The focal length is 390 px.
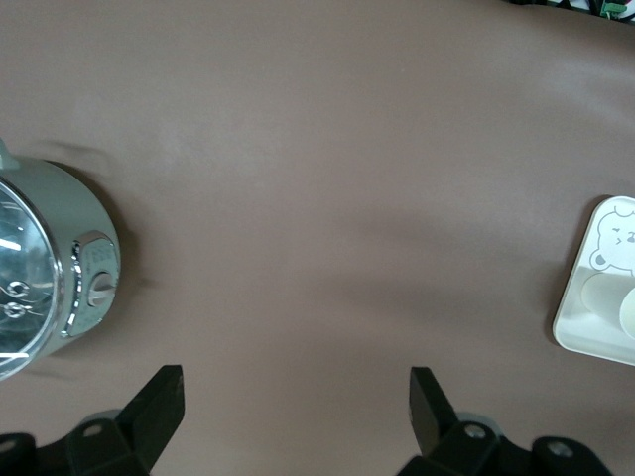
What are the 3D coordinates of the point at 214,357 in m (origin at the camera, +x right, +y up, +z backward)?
(-0.149, -0.162, -0.540)

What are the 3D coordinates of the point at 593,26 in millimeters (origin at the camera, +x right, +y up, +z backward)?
(346, 274, -484)

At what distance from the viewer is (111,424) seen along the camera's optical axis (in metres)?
0.108

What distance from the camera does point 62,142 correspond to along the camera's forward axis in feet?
1.616

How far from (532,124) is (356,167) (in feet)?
0.777

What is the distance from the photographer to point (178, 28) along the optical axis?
1.559 feet

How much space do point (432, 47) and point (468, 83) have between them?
6.6 centimetres

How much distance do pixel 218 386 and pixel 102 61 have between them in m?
0.456

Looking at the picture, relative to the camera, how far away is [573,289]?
0.528 m

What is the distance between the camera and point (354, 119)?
495mm

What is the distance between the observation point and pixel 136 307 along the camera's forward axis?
52.7cm

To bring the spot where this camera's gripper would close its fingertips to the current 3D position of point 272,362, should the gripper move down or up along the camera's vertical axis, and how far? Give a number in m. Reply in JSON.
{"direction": "down", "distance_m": 0.108}

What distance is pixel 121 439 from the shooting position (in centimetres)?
10.1

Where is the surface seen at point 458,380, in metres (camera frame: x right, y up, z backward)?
(0.199, -0.199, -0.550)

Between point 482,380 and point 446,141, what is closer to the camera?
point 446,141

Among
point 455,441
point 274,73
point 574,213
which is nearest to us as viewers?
point 455,441

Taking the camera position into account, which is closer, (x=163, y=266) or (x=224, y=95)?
(x=224, y=95)

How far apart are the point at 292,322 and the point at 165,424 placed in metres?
0.403

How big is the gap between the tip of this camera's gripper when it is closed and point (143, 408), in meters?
0.065

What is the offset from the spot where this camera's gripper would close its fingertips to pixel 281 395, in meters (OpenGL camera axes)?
(-0.046, -0.157, -0.386)

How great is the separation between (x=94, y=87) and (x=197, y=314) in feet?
1.057

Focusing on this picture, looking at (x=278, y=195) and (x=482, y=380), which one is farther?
(x=482, y=380)

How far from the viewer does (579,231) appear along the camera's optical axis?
0.522 m

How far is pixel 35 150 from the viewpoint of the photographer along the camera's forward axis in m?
0.494

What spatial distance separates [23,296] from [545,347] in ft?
2.286

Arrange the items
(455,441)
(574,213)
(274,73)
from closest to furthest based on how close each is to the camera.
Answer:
1. (455,441)
2. (274,73)
3. (574,213)

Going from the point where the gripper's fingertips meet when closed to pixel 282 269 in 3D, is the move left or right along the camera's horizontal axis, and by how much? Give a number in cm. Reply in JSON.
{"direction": "left", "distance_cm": 4.2}
